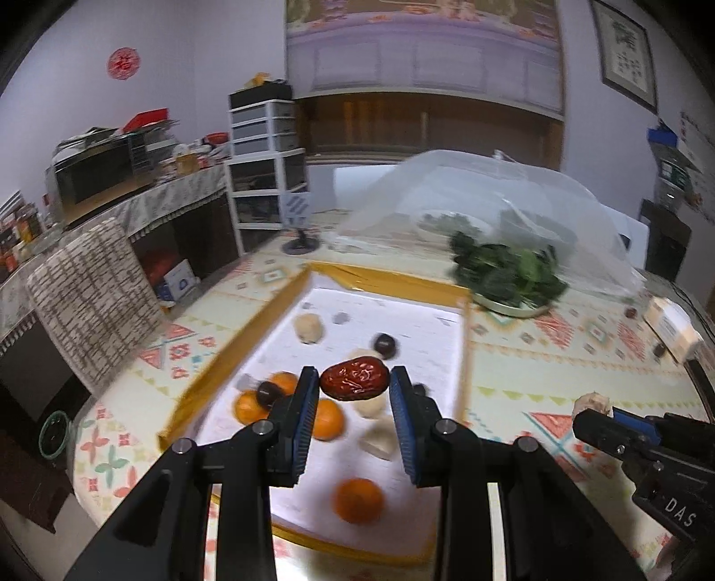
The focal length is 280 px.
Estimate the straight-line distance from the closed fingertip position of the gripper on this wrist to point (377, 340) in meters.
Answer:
0.160

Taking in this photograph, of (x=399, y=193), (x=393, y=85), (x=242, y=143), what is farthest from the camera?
(x=242, y=143)

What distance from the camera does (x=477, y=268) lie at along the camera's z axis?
1.277ft

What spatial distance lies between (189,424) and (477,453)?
0.240 meters

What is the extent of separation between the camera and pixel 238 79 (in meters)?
1.224

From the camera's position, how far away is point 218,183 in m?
1.320

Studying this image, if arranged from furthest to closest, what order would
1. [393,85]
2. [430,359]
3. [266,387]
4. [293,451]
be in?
[393,85], [430,359], [266,387], [293,451]

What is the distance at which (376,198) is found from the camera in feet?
1.706

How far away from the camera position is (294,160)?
4.392 feet

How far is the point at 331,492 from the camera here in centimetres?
17.5

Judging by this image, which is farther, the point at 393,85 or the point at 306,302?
the point at 393,85

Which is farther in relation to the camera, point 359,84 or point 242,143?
point 242,143

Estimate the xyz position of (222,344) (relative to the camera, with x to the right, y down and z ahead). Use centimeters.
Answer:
(-16.7, 5.2, 31.8)

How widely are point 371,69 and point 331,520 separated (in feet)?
5.366

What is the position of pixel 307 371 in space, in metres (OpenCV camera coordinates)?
(-0.020, 0.029, 0.115)

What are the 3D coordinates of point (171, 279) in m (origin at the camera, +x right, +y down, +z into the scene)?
(-0.949, -0.121, 1.193)

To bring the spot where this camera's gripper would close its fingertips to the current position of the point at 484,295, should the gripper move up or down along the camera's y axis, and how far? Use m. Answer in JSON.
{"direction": "up", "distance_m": 0.046}

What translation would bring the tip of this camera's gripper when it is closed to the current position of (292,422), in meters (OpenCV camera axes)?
(-0.020, 0.004, -0.049)

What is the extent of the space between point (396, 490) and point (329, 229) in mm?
557

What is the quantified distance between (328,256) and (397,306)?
19.9 cm

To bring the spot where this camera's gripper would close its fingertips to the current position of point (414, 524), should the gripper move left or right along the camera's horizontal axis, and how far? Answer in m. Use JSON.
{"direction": "right", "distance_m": 0.045}

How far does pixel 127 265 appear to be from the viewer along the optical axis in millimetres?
655

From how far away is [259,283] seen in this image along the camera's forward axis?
1.425 feet

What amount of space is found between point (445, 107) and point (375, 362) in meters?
1.573

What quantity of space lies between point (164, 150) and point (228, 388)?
1580 millimetres

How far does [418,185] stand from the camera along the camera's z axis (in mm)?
526
